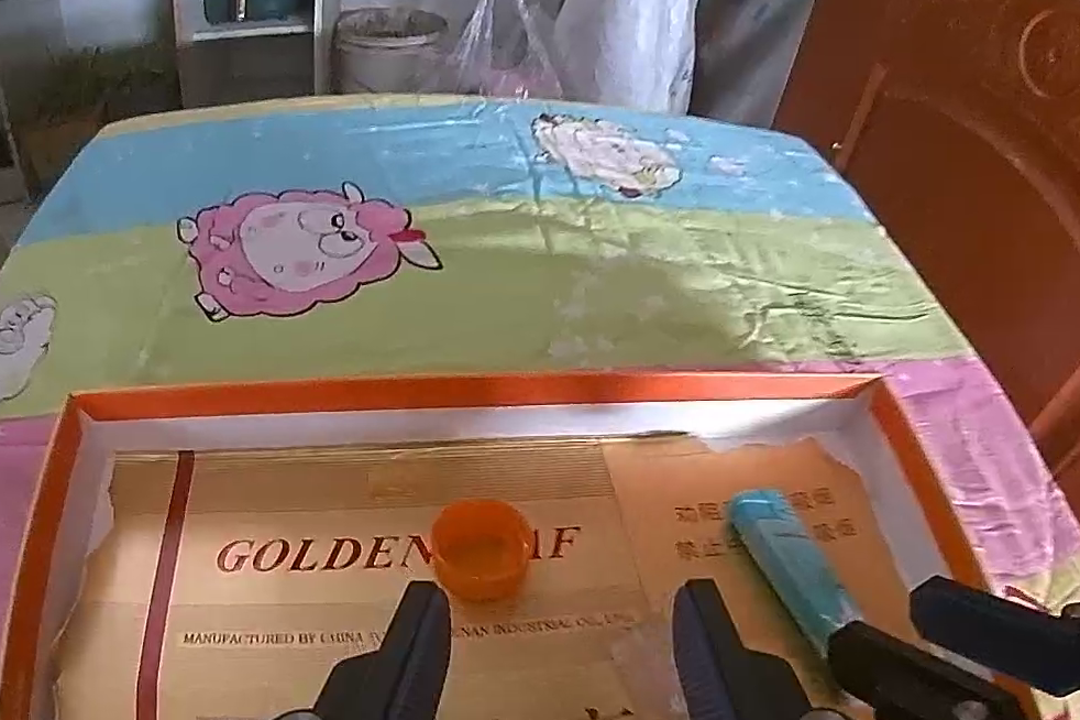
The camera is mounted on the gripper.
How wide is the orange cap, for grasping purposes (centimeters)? approx. 3 centimetres
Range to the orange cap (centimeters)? approx. 20 centimetres
